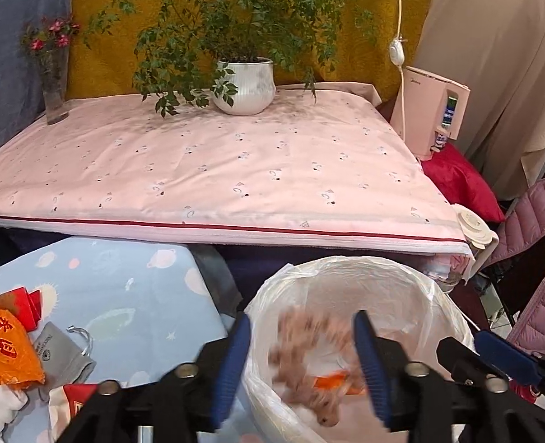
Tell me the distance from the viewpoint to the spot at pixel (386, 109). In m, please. I'd estimate 0.769 metres.
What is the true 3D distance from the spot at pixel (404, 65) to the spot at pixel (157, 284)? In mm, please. The distance is about 840 millimetres.
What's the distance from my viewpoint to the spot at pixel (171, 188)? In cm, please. I'd estimate 38.9 centimetres.
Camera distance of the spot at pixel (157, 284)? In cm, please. Around 30.0 centimetres.
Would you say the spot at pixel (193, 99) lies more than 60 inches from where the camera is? No
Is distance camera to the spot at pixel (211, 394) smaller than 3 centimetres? No
